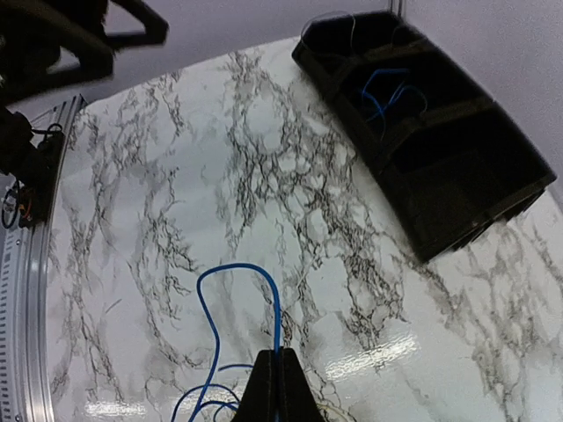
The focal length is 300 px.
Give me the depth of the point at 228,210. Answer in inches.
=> Approx. 13.7in
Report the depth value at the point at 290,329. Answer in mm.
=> Approx. 275mm
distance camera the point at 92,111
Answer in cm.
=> Approx. 50.0cm
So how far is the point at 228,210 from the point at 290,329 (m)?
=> Approx. 0.151m
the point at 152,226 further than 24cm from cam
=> Yep
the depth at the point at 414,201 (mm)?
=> Approx. 270mm
